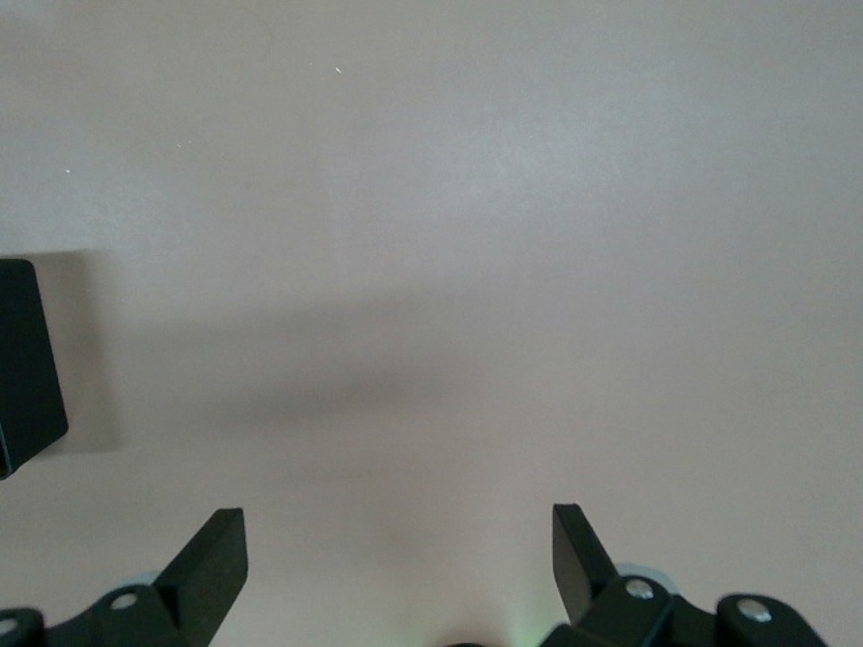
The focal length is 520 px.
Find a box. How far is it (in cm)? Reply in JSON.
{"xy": [26, 364], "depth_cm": 59.0}
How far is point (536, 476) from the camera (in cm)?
65.7
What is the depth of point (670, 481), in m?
0.652
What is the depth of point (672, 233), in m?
0.595
